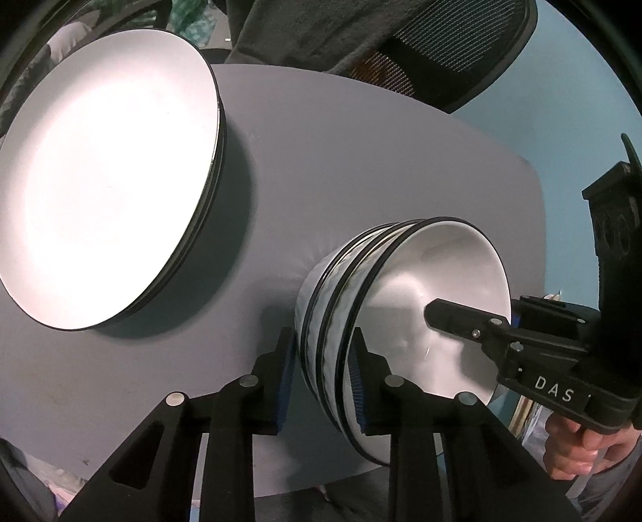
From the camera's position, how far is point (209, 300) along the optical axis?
0.466 feet

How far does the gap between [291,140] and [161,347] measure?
16.6cm

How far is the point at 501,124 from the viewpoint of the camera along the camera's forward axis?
12.87 inches

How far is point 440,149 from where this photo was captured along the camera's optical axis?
0.203m

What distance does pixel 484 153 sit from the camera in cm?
23.1

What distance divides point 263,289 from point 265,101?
133 millimetres

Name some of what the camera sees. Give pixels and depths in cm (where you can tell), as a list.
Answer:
- grey table (361,161): 17.2 cm
- chair (462,52)

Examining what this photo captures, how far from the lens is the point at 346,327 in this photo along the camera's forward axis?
0.080 meters

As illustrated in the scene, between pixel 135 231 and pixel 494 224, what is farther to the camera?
pixel 494 224

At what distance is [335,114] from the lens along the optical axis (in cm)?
16.2

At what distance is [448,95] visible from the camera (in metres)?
0.217

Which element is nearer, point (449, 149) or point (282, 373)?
point (282, 373)

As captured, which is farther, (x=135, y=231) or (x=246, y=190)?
(x=246, y=190)

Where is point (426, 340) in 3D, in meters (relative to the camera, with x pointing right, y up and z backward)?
(0.074, -0.048, -0.152)

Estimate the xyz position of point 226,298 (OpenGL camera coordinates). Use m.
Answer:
(-0.058, -0.018, -0.146)

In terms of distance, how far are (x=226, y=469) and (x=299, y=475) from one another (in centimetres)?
20.2

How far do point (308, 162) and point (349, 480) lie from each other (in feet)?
1.021

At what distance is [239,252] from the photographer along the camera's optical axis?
147mm
